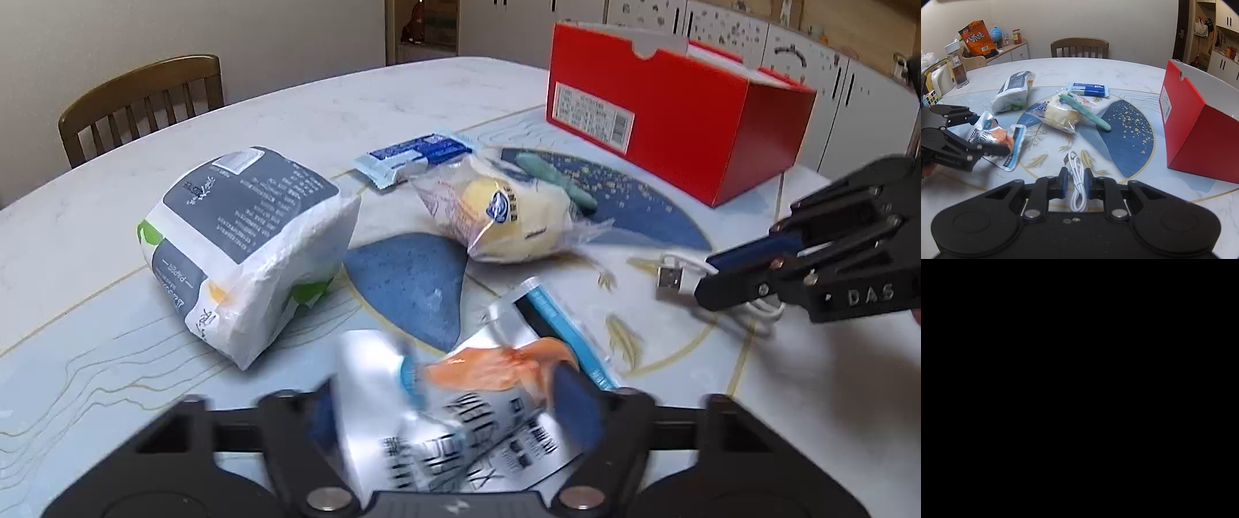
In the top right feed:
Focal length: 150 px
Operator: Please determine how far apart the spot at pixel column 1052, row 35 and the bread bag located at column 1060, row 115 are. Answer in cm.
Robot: 114.2 cm
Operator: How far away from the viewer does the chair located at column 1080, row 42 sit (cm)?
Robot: 98.3 cm
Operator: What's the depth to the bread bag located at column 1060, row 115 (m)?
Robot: 0.211 m
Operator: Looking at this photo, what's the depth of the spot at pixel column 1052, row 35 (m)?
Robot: 1.005 m
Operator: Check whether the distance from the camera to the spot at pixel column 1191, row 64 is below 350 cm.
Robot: yep
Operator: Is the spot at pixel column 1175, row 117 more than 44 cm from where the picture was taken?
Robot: nope
